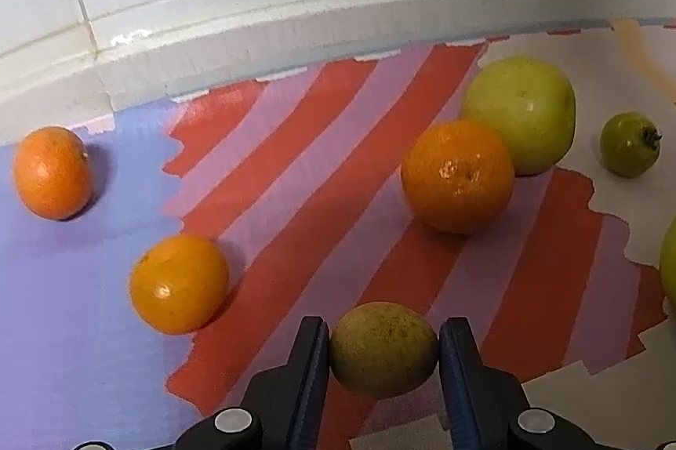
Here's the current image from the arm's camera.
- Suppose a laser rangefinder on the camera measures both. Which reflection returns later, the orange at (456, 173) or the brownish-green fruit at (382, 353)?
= the orange
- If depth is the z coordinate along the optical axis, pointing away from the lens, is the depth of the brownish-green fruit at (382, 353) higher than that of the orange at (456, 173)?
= no
